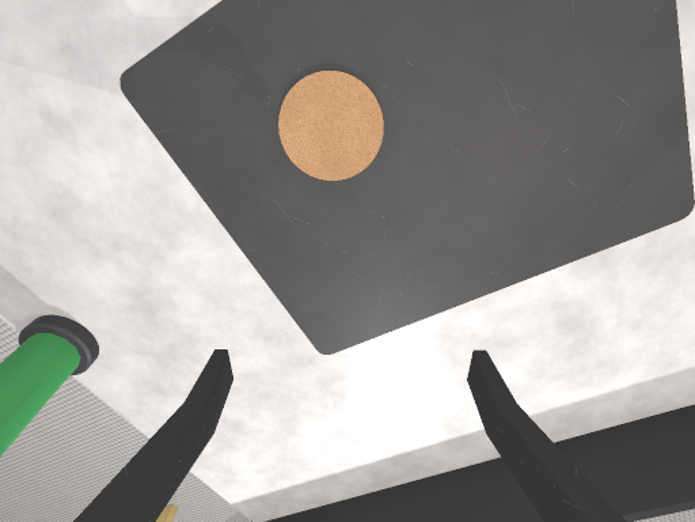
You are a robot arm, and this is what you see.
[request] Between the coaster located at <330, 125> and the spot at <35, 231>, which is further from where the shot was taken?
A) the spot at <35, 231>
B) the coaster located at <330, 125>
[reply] A)
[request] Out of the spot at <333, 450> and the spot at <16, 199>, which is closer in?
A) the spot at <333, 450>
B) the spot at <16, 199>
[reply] B)
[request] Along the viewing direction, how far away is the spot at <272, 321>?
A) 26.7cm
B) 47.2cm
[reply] B)
